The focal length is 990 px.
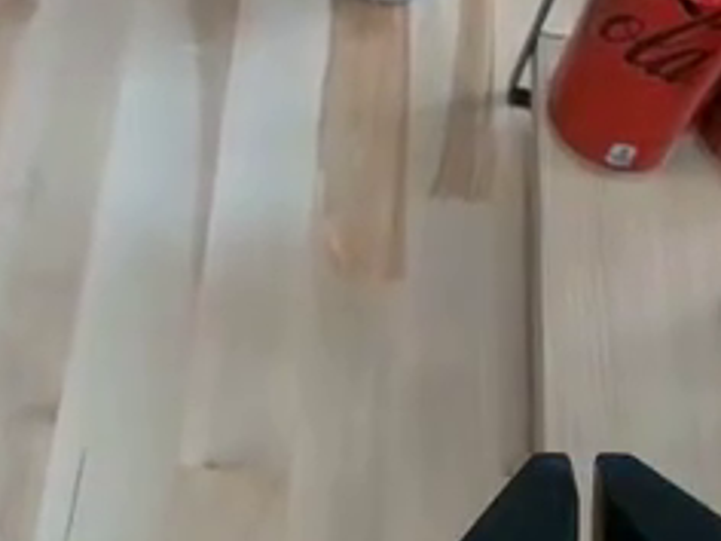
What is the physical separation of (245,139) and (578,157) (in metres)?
0.154

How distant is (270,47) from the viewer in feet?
1.670

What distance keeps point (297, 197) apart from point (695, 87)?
0.184 meters

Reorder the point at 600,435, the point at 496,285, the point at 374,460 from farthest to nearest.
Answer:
the point at 496,285, the point at 374,460, the point at 600,435

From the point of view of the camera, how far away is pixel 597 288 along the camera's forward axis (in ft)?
1.347

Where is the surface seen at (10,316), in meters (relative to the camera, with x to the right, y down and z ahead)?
(-0.137, 0.019, 0.418)

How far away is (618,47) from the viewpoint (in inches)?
15.06

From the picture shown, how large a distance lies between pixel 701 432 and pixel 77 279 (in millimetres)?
263

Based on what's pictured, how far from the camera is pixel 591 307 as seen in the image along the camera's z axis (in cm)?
40.6

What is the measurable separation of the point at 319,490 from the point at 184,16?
249 millimetres

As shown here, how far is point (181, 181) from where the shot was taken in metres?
0.462

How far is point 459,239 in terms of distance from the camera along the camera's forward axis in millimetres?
468

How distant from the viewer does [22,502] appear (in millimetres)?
381

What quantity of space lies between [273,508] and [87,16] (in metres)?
0.256

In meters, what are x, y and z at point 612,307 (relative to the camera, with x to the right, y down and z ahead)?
(0.106, 0.015, 0.407)

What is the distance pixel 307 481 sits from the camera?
0.398m

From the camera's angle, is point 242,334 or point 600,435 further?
point 242,334

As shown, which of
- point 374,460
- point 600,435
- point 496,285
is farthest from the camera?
point 496,285

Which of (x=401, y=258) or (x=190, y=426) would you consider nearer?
(x=190, y=426)

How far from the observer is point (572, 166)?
1.449ft

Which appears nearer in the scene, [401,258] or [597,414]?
[597,414]

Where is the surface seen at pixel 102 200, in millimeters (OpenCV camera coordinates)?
(-109, -29, 451)

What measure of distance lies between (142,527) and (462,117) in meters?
0.252
